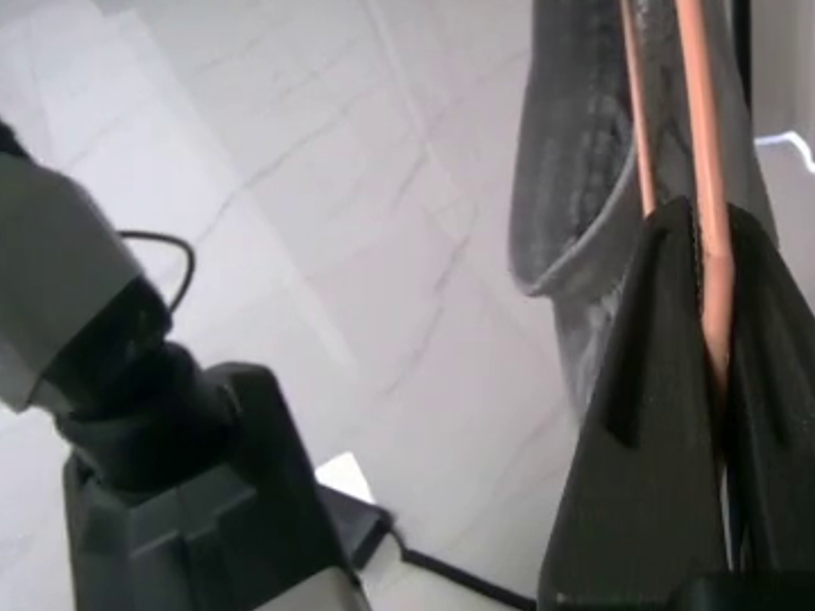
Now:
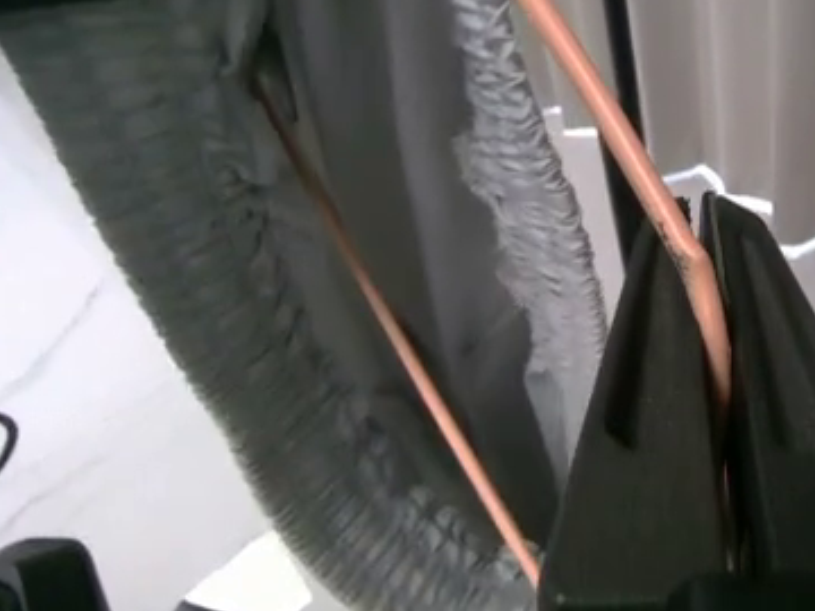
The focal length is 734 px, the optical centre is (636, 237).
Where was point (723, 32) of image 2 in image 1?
out of view
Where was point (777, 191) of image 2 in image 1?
out of view
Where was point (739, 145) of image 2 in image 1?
out of view
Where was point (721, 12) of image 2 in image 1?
out of view
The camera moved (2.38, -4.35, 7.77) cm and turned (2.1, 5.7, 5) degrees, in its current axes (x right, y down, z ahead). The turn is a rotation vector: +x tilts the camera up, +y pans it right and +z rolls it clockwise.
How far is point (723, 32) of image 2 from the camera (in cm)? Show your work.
In image 1: out of view, so can't triangulate
Estimated depth ≈ 150.3 cm
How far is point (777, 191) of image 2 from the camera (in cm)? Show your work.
In image 1: out of view, so can't triangulate
Estimated depth ≈ 155.6 cm
